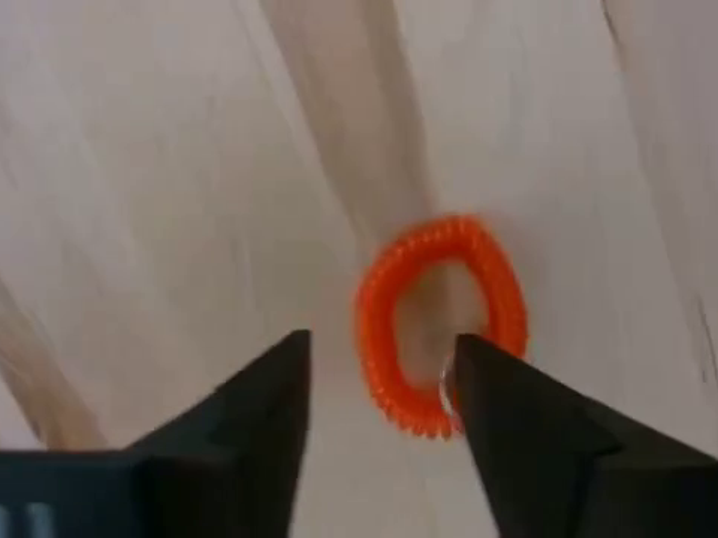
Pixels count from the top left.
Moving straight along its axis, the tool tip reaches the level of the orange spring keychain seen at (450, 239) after 0.8 cm.
